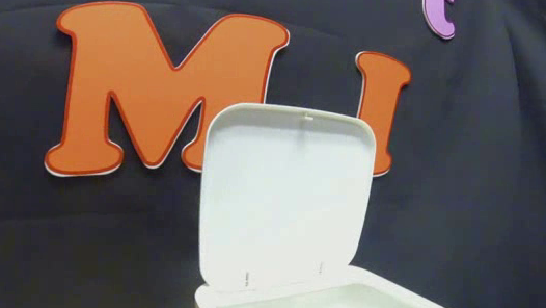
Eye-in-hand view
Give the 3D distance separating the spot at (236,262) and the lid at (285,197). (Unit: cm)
9.1 cm
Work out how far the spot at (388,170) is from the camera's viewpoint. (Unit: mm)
689 mm
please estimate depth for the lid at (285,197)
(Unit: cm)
33.7 cm
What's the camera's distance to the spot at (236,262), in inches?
12.5 in
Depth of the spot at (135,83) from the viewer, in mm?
465 mm
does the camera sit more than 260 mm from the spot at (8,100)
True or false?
True
